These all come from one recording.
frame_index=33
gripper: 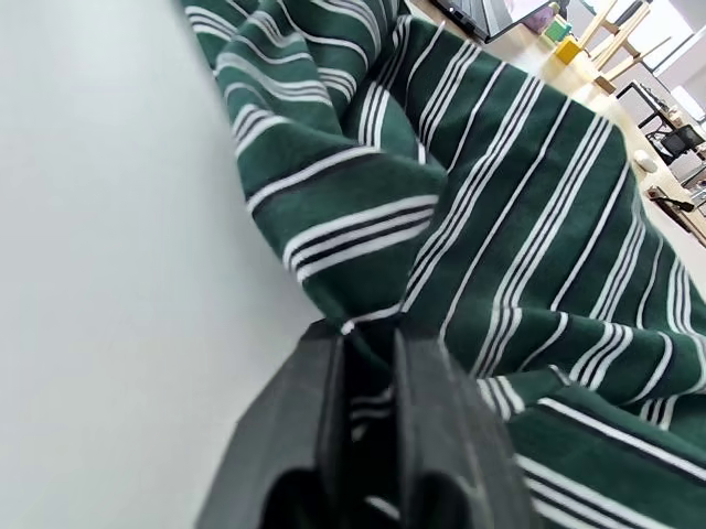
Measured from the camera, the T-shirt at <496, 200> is 14 cm away.
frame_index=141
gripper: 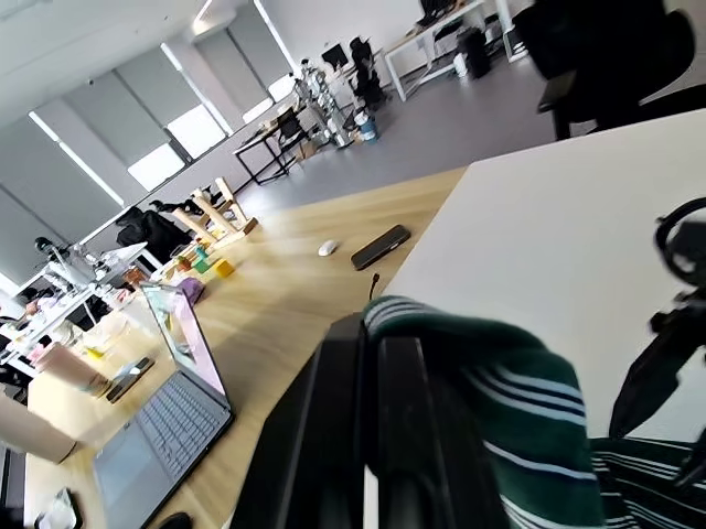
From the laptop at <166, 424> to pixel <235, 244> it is 80 cm.
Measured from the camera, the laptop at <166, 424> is 64 cm away.
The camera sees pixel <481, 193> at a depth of 66 cm.
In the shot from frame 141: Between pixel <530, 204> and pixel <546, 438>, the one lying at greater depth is pixel <530, 204>.
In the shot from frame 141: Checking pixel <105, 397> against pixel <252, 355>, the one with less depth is pixel <252, 355>.
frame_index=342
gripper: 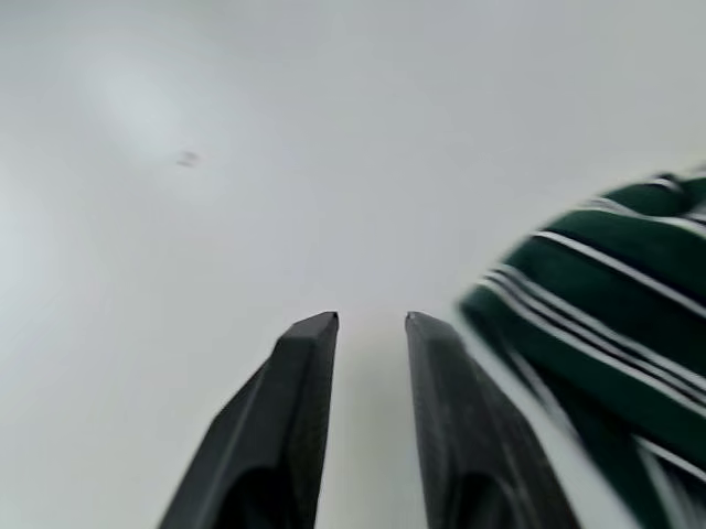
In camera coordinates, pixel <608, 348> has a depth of 10 cm.
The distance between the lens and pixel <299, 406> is 6 cm.
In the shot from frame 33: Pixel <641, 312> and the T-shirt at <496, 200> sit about 8 cm from each other.
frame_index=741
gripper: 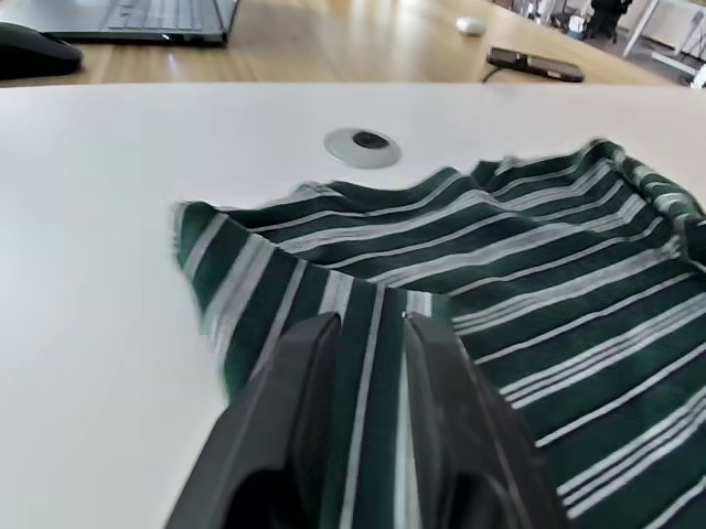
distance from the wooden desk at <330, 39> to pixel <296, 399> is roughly 54 cm
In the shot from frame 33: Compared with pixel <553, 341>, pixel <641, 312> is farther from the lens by 3 cm.
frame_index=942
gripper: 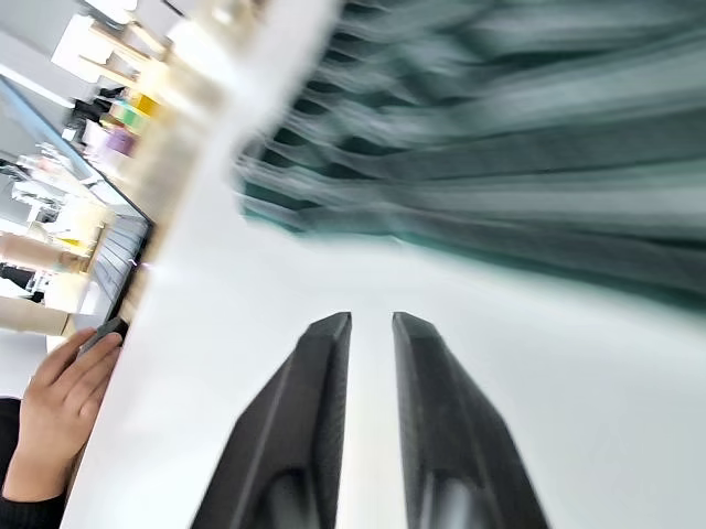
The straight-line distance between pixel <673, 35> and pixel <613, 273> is 10 cm.
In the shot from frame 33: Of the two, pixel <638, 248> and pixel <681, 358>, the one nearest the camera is pixel <681, 358>.
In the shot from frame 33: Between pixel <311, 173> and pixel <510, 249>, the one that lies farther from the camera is pixel <510, 249>.
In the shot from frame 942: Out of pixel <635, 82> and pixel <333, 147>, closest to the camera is pixel <635, 82>.
